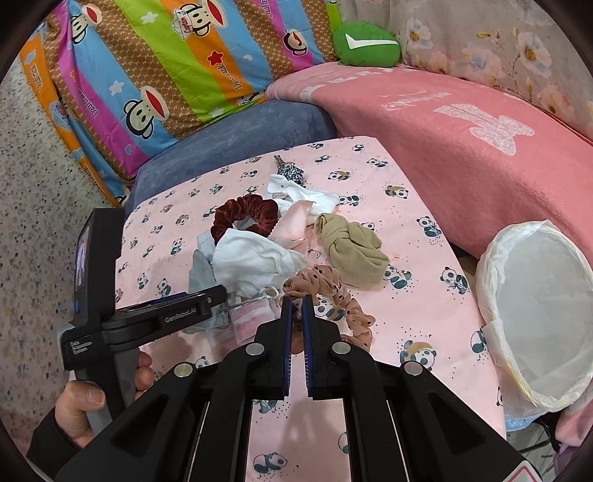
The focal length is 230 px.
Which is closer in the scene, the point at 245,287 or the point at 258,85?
the point at 245,287

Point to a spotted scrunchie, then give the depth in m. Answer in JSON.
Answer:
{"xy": [326, 289], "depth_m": 0.153}

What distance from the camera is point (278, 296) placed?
0.220m

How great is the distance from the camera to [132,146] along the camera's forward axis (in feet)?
2.241

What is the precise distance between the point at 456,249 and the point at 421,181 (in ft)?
0.558

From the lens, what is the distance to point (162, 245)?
1.199 feet

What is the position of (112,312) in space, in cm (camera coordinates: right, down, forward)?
(-12.1, 4.1, 11.0)

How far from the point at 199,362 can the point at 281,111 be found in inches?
30.96

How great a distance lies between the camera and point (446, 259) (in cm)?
22.0

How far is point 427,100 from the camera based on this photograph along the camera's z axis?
0.423m

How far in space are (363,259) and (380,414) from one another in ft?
0.531

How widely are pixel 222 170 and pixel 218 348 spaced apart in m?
0.399

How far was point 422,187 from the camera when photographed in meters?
0.447

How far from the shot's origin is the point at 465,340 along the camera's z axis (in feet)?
0.526

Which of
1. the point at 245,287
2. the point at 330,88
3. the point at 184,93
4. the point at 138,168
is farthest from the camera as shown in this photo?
the point at 138,168

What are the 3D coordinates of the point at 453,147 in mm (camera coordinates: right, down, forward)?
(283, -186, 319)

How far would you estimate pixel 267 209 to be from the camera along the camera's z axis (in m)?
0.270

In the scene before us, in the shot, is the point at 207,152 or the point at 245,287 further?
the point at 207,152
